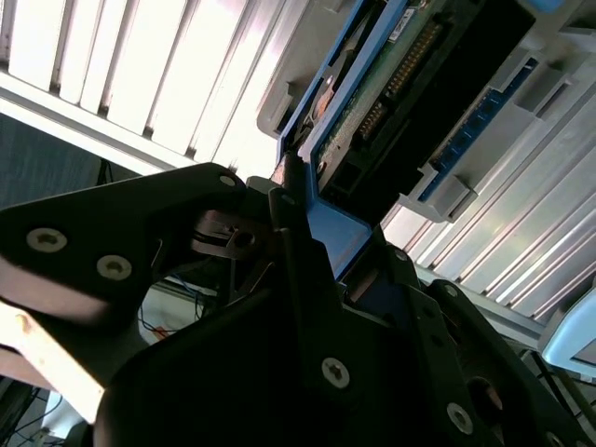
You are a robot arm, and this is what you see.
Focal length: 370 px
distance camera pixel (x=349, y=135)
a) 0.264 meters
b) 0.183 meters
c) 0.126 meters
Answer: c)
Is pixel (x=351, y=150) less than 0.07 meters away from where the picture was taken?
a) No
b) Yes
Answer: a)
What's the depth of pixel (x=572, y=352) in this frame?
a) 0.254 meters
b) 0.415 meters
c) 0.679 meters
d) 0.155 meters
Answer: b)
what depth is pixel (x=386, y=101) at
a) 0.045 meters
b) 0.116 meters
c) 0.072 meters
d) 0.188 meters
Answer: b)
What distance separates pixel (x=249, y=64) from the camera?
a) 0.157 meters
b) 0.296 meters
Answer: b)
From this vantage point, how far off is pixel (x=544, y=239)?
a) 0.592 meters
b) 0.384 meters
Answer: b)
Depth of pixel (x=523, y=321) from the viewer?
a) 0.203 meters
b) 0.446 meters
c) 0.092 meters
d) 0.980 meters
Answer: b)
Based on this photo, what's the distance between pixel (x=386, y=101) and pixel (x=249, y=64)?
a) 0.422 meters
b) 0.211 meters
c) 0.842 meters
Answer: b)
